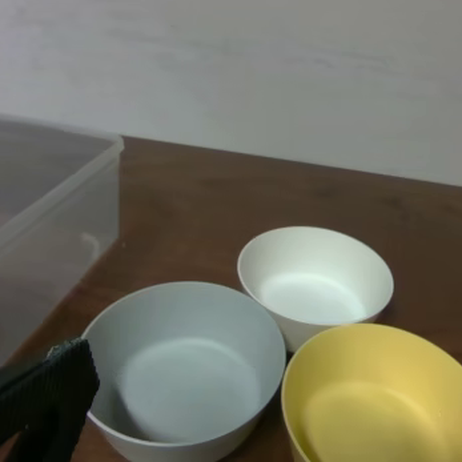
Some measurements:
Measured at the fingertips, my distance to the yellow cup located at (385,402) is 224 mm.
